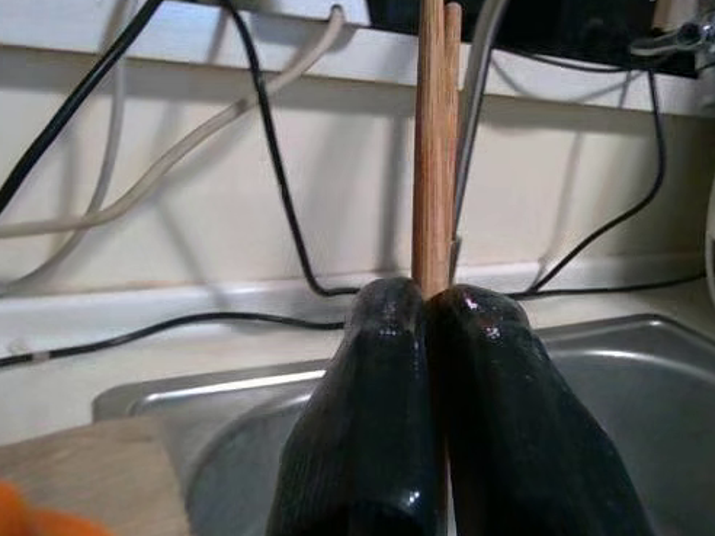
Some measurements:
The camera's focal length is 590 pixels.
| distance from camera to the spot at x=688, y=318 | 60cm |
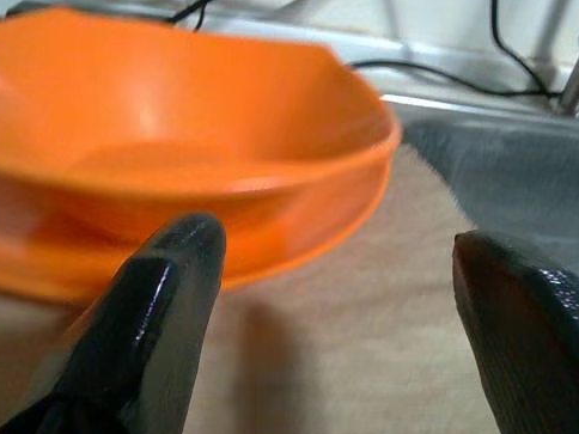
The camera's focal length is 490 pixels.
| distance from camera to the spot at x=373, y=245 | 21cm |
